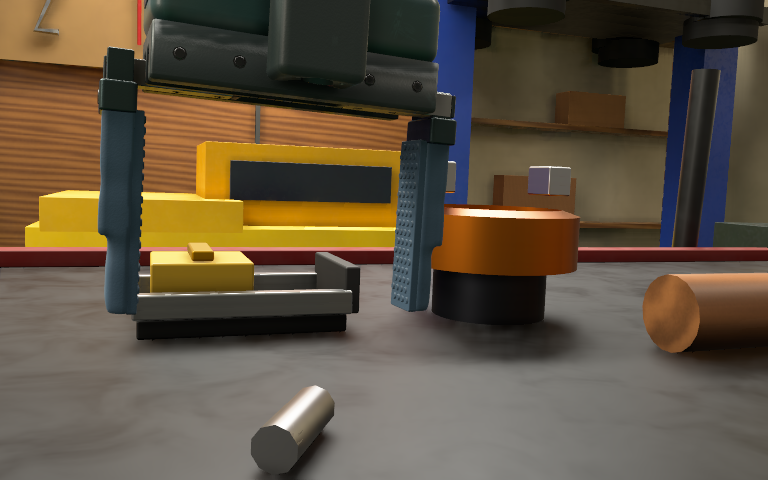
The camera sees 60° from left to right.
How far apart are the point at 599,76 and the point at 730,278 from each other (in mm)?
4514

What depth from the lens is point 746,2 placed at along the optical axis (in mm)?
3479

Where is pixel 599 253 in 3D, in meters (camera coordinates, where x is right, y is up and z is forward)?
(0.333, -0.021, 1.031)

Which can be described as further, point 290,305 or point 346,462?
point 290,305

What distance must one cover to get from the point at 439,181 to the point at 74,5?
14.417ft

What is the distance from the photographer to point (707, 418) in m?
0.34

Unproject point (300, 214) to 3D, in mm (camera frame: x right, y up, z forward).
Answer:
(-398, 122, 3177)

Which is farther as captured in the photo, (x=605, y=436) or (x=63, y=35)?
(x=63, y=35)

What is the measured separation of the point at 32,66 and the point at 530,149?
319.7 cm

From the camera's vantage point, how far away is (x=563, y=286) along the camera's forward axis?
77.5 centimetres

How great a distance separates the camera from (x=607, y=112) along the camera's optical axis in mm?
4507

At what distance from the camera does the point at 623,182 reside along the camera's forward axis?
15.781ft

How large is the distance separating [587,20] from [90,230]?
2950mm

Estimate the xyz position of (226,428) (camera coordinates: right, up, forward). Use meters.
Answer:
(-0.072, -0.086, 0.305)

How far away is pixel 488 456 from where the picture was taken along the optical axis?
284 millimetres

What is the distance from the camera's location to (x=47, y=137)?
4.11 m

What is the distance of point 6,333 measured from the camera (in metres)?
0.46

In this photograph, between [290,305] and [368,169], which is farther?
[368,169]

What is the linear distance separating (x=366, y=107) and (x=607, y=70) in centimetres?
481.3

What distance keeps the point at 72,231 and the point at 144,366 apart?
255.3 centimetres

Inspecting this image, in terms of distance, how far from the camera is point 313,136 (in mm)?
4658

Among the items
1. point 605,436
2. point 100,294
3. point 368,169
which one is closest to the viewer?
point 605,436

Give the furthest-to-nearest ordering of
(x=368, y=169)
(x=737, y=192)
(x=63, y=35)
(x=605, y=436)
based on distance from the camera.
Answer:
(x=737, y=192)
(x=63, y=35)
(x=368, y=169)
(x=605, y=436)
